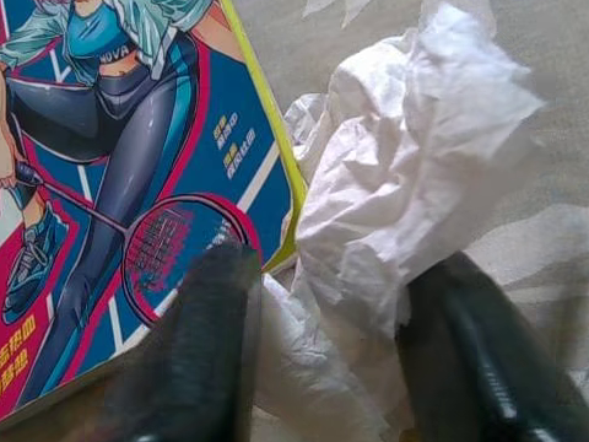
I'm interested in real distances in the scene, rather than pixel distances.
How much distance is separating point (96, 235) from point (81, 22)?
0.299 ft

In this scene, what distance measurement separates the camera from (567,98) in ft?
0.379

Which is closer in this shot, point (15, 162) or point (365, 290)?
point (365, 290)

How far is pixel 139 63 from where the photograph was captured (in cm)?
17.6

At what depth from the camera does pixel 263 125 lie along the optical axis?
13.9cm

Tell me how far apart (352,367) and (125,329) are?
7.9 cm

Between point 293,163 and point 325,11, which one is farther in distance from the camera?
point 325,11

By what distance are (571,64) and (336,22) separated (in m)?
0.072

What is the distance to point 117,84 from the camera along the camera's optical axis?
180mm

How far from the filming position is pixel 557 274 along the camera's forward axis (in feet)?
0.346

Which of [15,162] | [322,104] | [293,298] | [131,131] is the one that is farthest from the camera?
[15,162]

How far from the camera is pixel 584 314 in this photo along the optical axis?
0.336 feet

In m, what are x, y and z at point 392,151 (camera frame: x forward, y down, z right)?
(0.087, -0.012, 0.017)

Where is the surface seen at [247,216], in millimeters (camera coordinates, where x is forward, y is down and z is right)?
(136, -1, -13)

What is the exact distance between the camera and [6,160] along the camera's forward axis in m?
0.199

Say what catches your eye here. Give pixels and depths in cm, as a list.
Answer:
- crumpled white tissue (395, 216): 8.2 cm

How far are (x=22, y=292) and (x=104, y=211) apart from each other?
0.044 metres

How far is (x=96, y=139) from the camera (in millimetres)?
178
